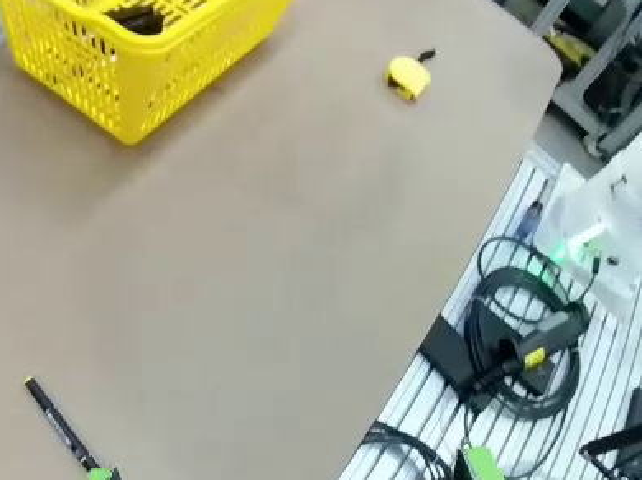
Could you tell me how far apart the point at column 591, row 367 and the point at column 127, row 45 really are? about 817 mm
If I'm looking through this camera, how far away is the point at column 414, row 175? about 726 mm
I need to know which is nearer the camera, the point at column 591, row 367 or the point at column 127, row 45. the point at column 127, row 45
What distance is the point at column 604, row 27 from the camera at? about 2390 mm
